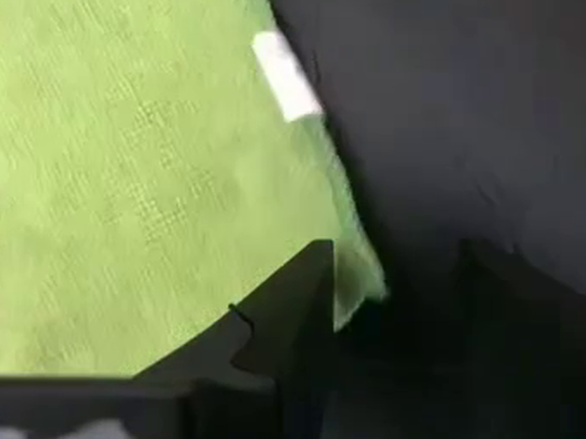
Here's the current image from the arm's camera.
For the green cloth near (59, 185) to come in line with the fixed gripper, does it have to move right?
Yes.
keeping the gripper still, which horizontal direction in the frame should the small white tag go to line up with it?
right
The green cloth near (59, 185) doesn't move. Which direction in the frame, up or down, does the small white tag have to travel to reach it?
down
